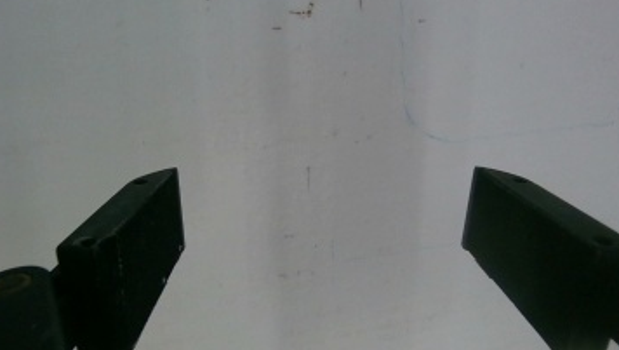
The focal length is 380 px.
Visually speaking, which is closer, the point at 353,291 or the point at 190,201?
the point at 190,201

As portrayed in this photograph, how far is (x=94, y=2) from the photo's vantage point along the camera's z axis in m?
0.191

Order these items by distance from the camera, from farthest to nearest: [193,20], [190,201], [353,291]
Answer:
1. [353,291]
2. [190,201]
3. [193,20]

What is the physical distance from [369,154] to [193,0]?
135 millimetres

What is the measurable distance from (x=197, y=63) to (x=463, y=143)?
0.173 m

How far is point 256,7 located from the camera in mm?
207

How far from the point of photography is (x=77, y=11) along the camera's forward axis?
0.190 m

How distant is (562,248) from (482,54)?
0.199 meters

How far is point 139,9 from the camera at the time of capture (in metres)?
0.196

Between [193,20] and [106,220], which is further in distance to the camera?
[193,20]

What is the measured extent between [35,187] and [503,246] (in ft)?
0.753

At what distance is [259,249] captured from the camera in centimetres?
23.7

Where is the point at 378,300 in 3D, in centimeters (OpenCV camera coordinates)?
(4.6, 8.5, 26.1)

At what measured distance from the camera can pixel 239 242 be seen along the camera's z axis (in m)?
0.234

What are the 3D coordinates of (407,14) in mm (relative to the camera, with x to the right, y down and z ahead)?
(58, -95, 225)

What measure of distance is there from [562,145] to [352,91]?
0.154 m

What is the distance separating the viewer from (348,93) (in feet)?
0.747

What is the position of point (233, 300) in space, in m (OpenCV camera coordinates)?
(-0.049, 0.080, 0.241)

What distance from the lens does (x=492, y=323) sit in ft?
0.935

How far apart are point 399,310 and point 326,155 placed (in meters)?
0.122

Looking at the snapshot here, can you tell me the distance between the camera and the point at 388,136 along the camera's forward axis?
239 mm

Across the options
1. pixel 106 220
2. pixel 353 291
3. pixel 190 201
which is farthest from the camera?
pixel 353 291

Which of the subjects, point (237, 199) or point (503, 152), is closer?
point (237, 199)
